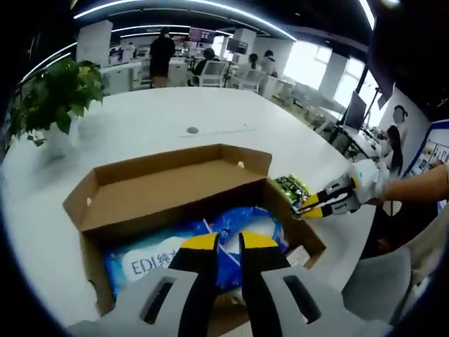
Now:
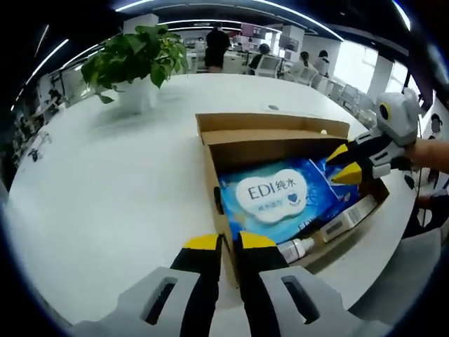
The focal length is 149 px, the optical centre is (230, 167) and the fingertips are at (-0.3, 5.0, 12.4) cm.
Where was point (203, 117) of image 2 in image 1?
[99, 170]
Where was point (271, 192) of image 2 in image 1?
[153, 266]
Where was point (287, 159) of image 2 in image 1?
[179, 223]
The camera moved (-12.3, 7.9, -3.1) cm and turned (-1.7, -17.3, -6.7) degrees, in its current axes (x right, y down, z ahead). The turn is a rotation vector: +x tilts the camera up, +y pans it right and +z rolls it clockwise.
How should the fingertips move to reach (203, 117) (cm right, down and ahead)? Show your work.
Same point in image 1: (99, 170)
Lens distortion: too large to triangulate
Estimated depth: about 30.4 cm
Right of the camera: about -5.6 cm
Down from the camera: about -10.7 cm
Offset = (right, down, depth) - fingertips = (-5.6, -10.7, 30.4) - (-0.3, 5.0, 12.4) = (-5.3, -15.7, 18.0) cm
If I closed now, would that point be between the fingertips? no
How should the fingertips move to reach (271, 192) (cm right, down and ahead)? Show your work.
Same point in image 1: (153, 266)
Lens distortion: too large to triangulate
Estimated depth: about 19.7 cm
Right of the camera: about 5.8 cm
Down from the camera: about 3.4 cm
Offset = (right, down, depth) - fingertips = (5.8, 3.4, 19.7) - (-0.3, 5.0, 12.4) = (6.1, -1.6, 7.3) cm
If I closed now, would that point be between the fingertips? no
